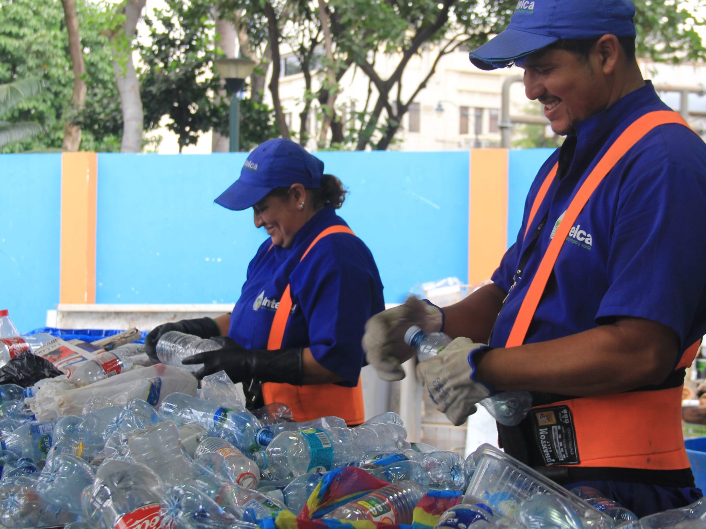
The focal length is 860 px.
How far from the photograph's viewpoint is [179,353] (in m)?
3.88

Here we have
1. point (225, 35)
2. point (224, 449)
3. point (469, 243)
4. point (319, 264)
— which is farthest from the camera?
point (225, 35)

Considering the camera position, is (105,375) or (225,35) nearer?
(105,375)

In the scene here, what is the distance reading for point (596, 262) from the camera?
1.98 m

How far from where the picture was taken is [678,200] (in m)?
1.80

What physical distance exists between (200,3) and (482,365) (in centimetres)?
1218

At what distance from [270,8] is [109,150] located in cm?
1537

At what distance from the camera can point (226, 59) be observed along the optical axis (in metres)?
11.0

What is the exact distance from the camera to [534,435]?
7.06ft

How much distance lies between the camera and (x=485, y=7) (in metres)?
13.0

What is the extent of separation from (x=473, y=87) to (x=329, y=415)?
39.6 m

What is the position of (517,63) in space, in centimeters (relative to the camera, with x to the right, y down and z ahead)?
(41, -50, 212)

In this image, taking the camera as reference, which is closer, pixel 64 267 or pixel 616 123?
pixel 616 123

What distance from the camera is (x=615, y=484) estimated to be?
2006 millimetres

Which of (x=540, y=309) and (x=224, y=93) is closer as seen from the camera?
(x=540, y=309)

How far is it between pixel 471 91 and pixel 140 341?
3835 cm

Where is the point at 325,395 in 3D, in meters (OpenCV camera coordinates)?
(-0.11, 0.55, 3.59)

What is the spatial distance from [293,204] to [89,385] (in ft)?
3.55

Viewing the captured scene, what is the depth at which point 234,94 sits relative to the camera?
11.3m

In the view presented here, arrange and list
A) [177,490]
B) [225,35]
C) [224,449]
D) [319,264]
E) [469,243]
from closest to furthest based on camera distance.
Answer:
[177,490] → [224,449] → [319,264] → [469,243] → [225,35]

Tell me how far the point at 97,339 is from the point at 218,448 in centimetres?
280

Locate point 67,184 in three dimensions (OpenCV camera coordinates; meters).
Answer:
(-4.04, -1.14, 12.37)

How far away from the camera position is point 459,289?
29.9ft
